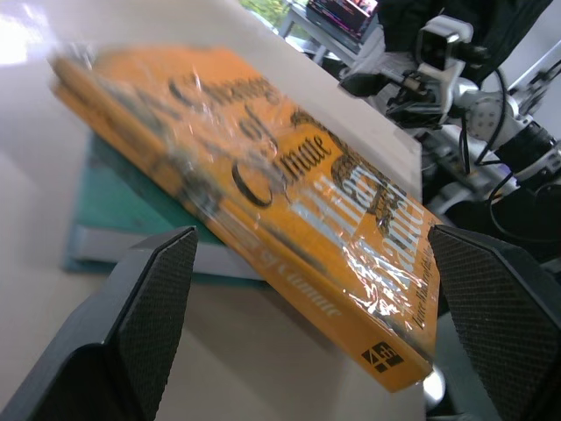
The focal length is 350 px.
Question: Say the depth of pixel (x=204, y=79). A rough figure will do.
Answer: That's 9 in.

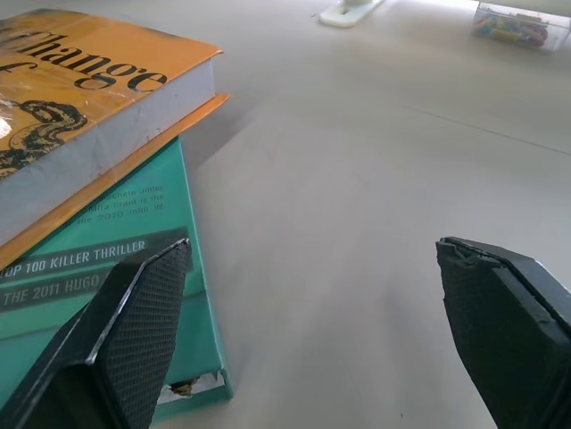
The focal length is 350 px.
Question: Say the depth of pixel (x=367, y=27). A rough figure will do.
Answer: That's 14 in.

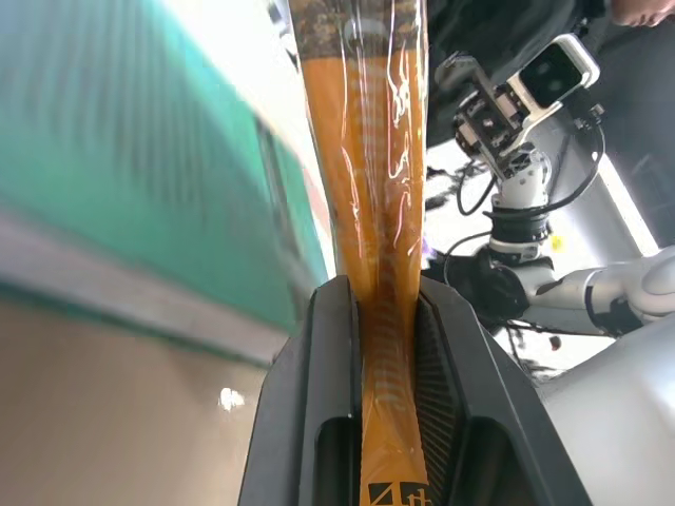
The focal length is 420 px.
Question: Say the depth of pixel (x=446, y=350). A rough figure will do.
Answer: That's 3 in.

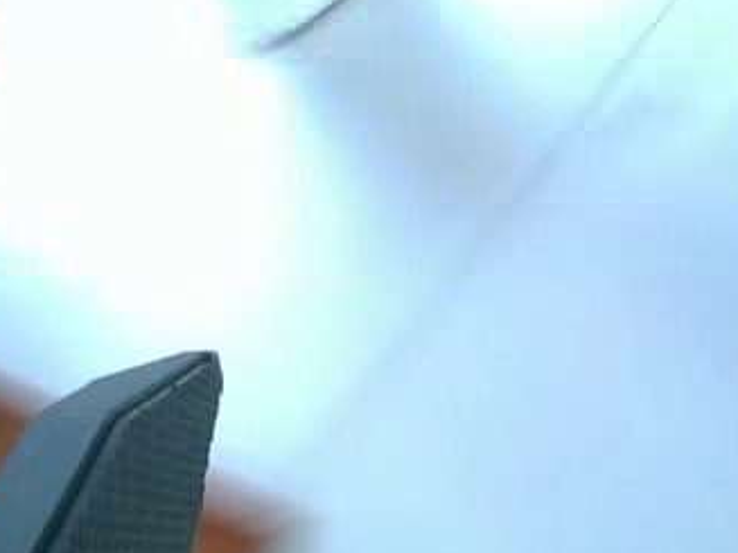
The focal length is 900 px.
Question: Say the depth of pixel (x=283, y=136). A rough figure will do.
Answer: That's 14 in.

